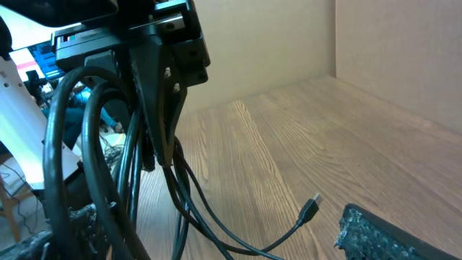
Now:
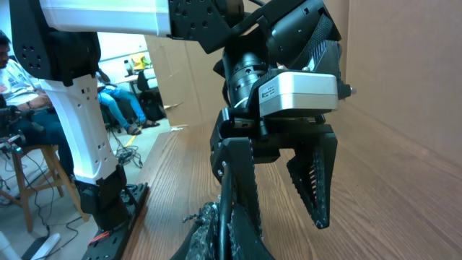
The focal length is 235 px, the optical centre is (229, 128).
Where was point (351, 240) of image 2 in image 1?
hidden
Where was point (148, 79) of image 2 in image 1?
hidden
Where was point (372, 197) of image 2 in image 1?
[376, 177]
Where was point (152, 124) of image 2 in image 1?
hidden
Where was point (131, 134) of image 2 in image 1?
[119, 133]
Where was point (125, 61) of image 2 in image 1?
hidden
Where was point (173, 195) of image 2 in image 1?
[158, 193]
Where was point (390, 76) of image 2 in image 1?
[384, 46]
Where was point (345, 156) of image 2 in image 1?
[342, 135]
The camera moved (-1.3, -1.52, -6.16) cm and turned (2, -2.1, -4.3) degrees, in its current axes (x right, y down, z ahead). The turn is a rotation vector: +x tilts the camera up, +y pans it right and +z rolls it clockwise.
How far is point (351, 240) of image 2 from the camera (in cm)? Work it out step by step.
In image 1: hidden, so can't triangulate
Estimated depth ≈ 40.8 cm
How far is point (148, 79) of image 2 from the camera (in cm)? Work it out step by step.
In image 1: hidden, so can't triangulate
Estimated depth ≈ 347.5 cm
